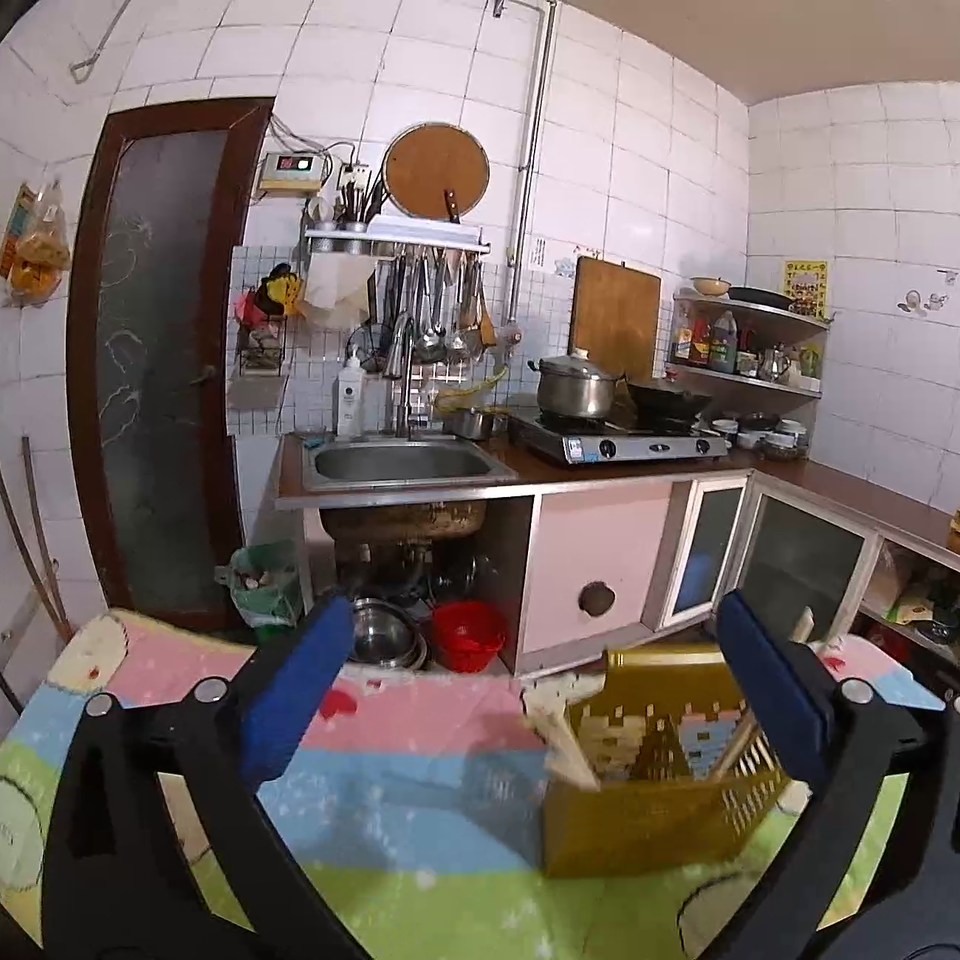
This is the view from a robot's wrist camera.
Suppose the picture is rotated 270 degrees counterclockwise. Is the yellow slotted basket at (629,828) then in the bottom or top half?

bottom

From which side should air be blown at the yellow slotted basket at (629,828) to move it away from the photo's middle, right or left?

left

